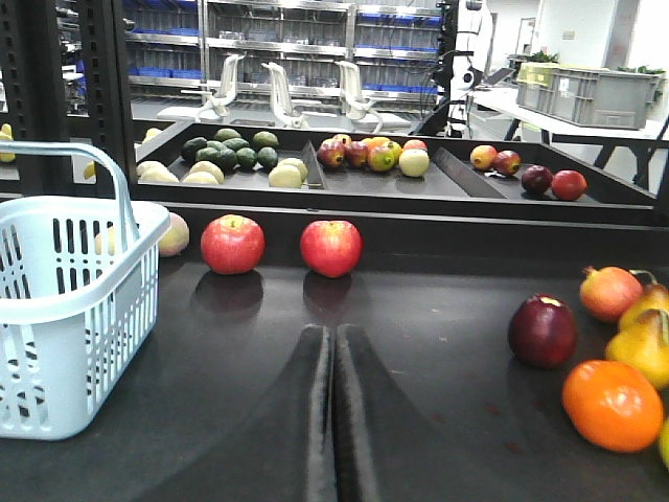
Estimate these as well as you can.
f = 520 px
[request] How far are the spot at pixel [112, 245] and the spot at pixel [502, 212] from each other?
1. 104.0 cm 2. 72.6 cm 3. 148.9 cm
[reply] 2
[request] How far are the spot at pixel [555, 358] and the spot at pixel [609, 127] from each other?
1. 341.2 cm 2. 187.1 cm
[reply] 2
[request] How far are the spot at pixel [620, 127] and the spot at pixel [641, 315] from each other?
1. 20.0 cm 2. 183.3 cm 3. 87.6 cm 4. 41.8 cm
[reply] 2
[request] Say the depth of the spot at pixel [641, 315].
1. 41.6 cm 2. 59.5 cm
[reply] 2
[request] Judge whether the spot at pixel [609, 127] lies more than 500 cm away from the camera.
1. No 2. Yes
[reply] 1
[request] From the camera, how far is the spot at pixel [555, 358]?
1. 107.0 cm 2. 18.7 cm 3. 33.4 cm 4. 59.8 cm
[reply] 4
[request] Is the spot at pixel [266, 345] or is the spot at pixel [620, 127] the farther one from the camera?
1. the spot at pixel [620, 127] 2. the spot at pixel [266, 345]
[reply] 1
